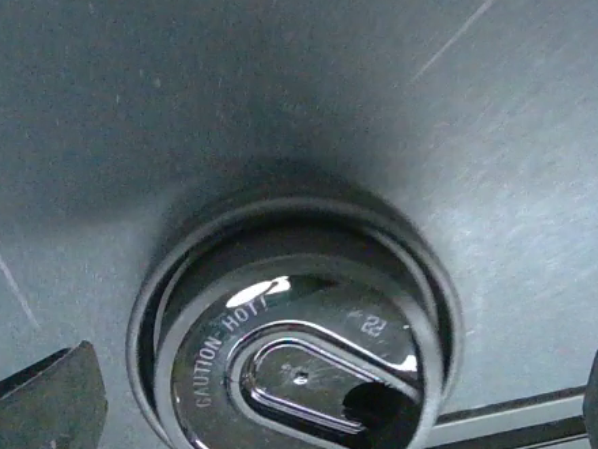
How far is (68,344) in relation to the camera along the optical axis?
16.2 cm

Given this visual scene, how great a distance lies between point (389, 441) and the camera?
0.14 m

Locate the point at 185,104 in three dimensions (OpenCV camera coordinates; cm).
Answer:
(-2.9, -3.1, 13.9)

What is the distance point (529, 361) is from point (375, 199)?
7.8 centimetres

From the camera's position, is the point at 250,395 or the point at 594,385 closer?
the point at 594,385

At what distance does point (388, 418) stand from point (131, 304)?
78mm

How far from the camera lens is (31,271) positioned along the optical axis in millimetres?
153

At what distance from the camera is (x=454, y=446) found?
7.19 inches

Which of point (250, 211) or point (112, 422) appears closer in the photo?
point (250, 211)

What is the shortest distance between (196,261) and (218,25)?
59 millimetres

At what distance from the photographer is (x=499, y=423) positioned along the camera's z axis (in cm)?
17.9

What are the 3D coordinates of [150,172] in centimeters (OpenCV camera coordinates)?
(-3.9, -1.4, 14.5)

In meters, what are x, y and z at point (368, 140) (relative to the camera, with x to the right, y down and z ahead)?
(0.019, -0.023, 0.143)

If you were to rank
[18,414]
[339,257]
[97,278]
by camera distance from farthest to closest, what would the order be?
[97,278]
[339,257]
[18,414]

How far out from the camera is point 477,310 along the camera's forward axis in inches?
6.42

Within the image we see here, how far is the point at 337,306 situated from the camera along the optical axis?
0.13m

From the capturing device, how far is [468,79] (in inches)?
5.45

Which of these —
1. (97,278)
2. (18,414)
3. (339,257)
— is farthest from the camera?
(97,278)

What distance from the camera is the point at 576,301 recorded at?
0.536ft

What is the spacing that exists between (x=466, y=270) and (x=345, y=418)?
5.6 cm

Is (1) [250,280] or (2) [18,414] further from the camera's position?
(1) [250,280]

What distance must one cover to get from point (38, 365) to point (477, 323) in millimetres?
124

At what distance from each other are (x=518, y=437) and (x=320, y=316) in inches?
4.10
